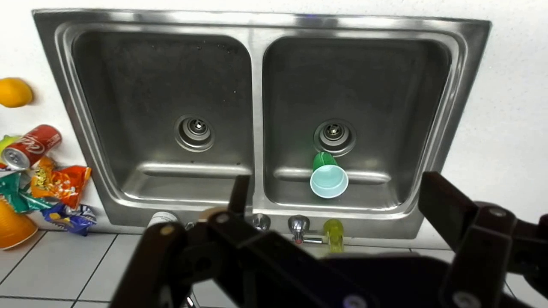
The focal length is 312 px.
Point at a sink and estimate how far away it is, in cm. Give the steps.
Location: (257, 107)
Edge pixels: (71, 121), (454, 132)
Size in pixels = sqrt((454 - 71)**2 + (132 - 121)**2) = 383 px
Actual size ~ 83.3 cm
Distance from the camera = focal length * actual size / size in pixels = 312 * 83.3 / 383 = 67.9 cm
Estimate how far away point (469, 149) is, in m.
0.68
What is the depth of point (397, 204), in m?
0.80
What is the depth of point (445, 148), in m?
0.68
